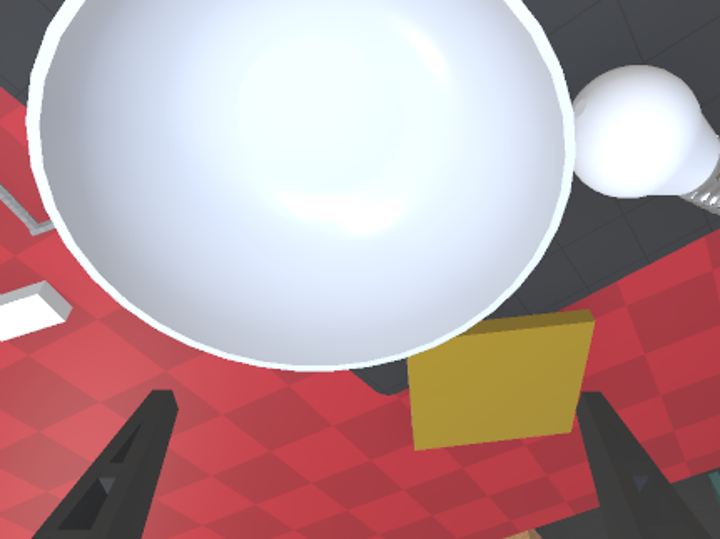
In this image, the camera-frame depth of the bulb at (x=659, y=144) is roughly 17cm.
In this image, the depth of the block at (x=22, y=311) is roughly 26cm.
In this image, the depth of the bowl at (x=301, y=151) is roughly 22cm.
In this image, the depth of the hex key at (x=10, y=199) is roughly 23cm.
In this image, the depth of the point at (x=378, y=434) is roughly 34cm.
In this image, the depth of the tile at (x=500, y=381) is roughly 30cm.
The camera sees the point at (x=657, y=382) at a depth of 32cm.
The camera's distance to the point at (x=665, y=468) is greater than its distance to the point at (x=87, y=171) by 21cm.
